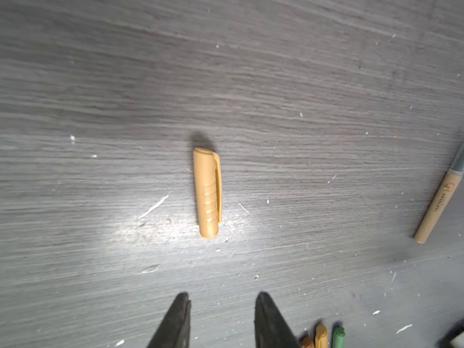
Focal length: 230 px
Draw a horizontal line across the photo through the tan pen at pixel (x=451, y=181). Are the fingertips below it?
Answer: yes
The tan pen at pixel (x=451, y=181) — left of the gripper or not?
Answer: no
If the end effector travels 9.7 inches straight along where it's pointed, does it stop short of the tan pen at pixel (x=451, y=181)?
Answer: no
